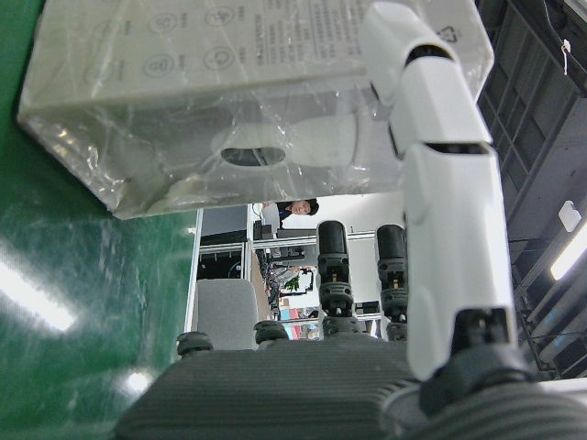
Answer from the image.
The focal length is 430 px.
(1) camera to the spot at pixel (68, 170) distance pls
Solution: 6.5 inches
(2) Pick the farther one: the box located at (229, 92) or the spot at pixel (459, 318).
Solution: the box located at (229, 92)
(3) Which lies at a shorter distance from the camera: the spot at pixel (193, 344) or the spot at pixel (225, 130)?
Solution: the spot at pixel (225, 130)
